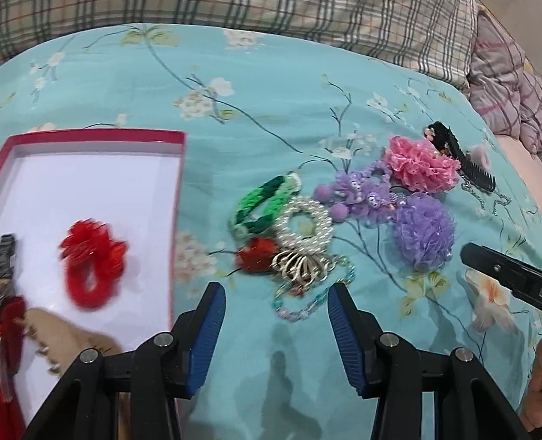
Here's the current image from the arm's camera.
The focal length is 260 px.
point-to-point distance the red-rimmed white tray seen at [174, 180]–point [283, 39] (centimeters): 30.1
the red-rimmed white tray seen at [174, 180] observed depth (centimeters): 22.2
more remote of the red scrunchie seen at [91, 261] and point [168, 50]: point [168, 50]
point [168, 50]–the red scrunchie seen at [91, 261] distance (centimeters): 26.8
